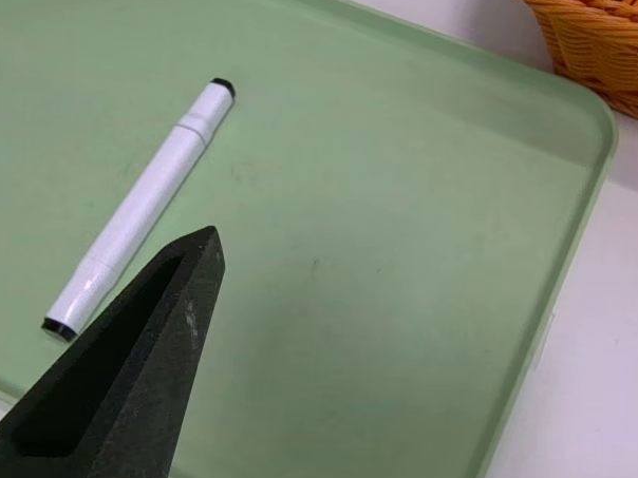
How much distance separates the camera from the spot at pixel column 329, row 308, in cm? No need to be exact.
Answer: 31 centimeters
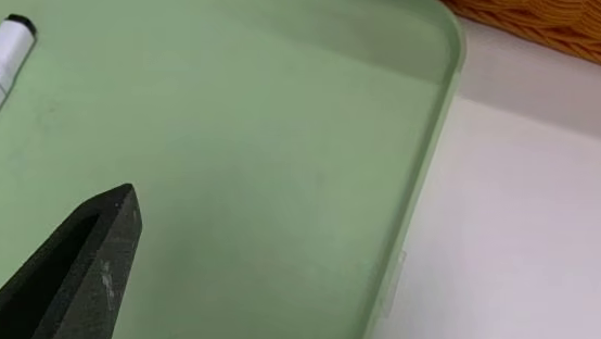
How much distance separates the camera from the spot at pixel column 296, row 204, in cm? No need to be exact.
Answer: 30 centimeters
